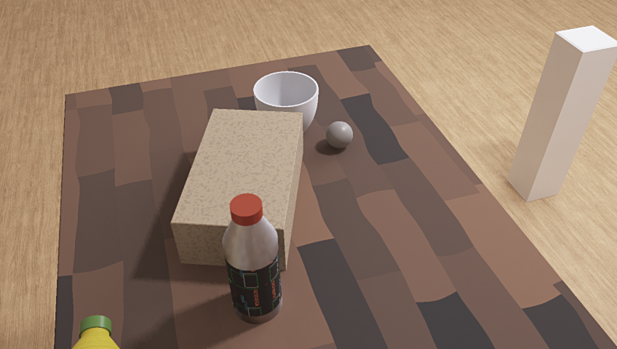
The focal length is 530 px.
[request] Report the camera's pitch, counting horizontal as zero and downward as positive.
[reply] 42 deg.
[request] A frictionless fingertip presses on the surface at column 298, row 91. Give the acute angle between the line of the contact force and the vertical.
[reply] 80 deg.
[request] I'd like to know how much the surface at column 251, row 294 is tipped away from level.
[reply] 90 deg.
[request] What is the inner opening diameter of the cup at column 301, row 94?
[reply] 9.2 centimeters.
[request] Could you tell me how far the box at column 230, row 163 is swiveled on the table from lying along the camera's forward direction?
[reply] 5 deg.
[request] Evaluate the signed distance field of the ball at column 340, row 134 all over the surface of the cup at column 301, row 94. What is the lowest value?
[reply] 3.0 centimeters.
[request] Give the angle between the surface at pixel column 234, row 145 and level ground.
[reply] 0 deg.
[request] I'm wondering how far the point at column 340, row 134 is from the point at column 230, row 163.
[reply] 18.4 centimeters.
